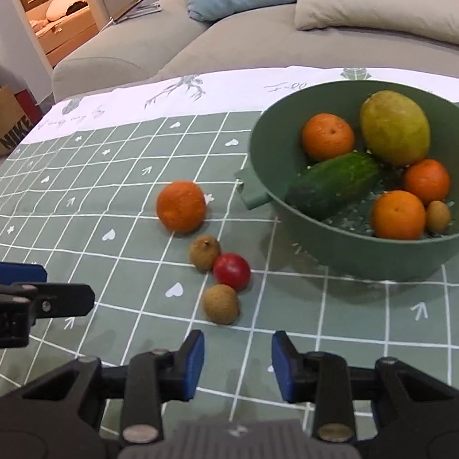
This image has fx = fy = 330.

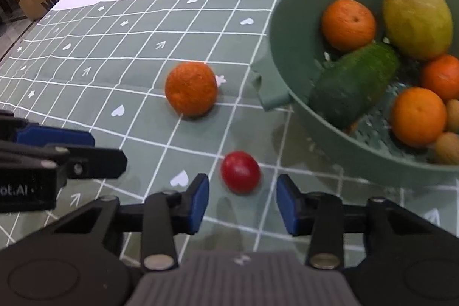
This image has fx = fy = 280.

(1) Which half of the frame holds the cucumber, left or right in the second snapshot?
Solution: right
